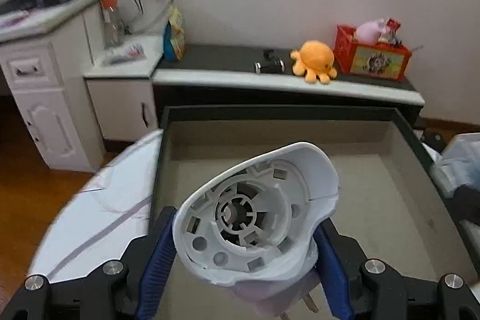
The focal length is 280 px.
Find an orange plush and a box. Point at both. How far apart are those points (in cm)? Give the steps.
Orange plush: pixel (314, 58), depth ≈ 104.9 cm
Box: pixel (383, 60), depth ≈ 111.6 cm
Difference in the image plane ≈ 35.2 cm
Depth difference = 111.6 - 104.9 = 6.7 cm
Straight-line distance = √(difference in the image plane² + depth difference²) = √(35.2² + 6.7²) = 35.8 cm
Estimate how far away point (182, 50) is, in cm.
121.5
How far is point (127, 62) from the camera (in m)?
1.071
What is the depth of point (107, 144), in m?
1.262
